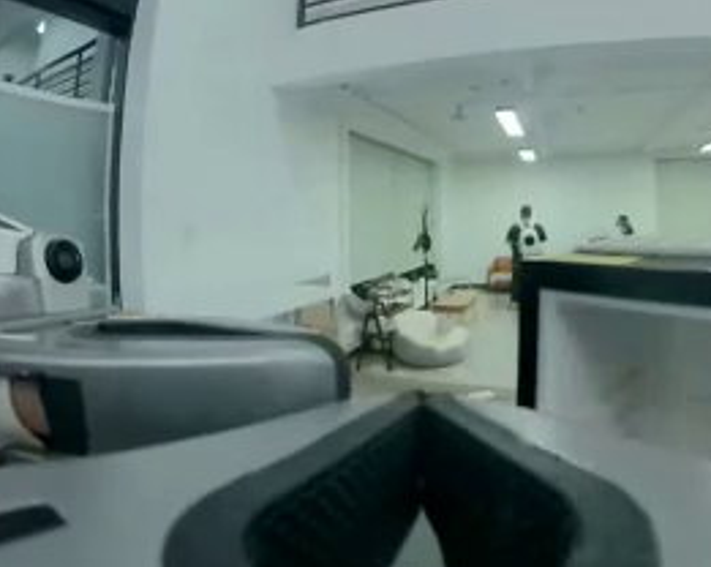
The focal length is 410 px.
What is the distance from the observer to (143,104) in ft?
7.279

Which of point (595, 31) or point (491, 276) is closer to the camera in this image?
point (595, 31)

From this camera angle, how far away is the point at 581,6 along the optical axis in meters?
1.944

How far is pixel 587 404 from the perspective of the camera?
33.7cm

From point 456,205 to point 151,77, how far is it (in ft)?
19.615

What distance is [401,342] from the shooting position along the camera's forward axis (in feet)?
14.265

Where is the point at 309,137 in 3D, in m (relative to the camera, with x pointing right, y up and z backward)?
(-0.462, 1.337, -3.672)

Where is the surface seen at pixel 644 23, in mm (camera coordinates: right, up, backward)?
(1767, 1562, -1782)

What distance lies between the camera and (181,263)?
2.625 m

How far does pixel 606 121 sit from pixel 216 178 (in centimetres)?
457.9

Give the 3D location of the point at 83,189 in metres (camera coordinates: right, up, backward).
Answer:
(-1.655, 0.489, -2.268)

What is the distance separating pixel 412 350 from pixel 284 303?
1.994m

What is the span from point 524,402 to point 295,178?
136.39 inches

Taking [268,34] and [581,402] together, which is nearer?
[581,402]

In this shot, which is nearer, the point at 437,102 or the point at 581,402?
the point at 581,402

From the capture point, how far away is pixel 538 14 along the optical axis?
2.090 metres

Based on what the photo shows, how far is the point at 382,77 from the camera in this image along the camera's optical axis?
9.595ft

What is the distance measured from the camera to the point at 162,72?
7.379 ft

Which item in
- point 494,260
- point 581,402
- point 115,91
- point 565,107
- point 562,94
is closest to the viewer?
point 581,402

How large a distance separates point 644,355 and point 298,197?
136.01 inches

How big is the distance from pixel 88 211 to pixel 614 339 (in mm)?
2765

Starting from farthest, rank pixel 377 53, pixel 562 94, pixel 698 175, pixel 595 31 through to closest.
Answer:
pixel 698 175 → pixel 562 94 → pixel 377 53 → pixel 595 31

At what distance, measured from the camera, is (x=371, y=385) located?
3.645 metres
